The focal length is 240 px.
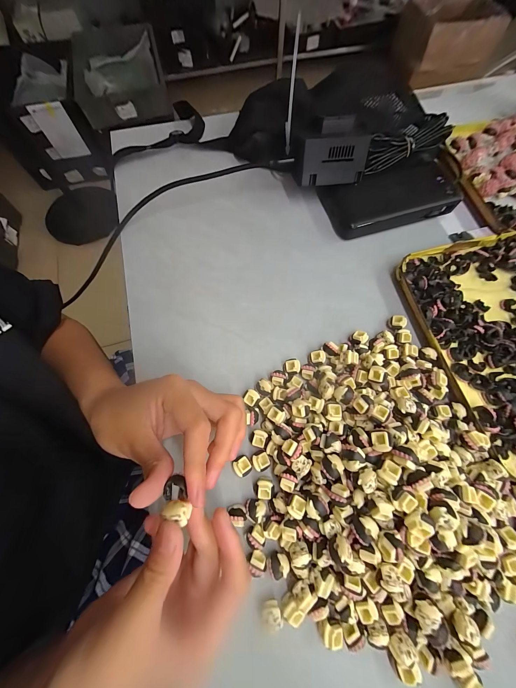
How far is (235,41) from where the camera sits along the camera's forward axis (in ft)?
5.088

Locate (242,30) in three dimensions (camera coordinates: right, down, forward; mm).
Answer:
(-102, -2096, 1604)

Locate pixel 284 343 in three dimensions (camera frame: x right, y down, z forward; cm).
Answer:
(2.9, -0.1, 25.7)

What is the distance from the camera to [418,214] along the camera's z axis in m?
0.296

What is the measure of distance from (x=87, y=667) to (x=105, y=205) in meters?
1.708

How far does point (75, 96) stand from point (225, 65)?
102.0cm

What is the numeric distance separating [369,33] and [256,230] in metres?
2.695

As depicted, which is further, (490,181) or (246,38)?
(246,38)

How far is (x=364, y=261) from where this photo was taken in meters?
0.291

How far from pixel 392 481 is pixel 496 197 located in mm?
406

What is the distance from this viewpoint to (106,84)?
114.5 centimetres

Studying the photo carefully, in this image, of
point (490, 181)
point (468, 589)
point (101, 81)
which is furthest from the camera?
point (101, 81)

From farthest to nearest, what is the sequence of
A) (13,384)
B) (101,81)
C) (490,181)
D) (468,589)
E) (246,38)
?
1. (246,38)
2. (101,81)
3. (490,181)
4. (13,384)
5. (468,589)

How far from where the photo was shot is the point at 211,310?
0.887 feet

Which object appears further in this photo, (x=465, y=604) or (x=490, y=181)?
(x=490, y=181)

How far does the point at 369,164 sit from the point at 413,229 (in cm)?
9.9

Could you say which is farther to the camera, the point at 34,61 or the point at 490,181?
the point at 34,61

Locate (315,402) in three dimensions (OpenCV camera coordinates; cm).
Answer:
(5.1, 5.2, 21.1)

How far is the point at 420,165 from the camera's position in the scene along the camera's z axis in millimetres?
317

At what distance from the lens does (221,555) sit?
0.146 meters

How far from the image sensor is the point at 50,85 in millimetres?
1268

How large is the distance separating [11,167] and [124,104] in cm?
78.0

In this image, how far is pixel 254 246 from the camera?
297mm
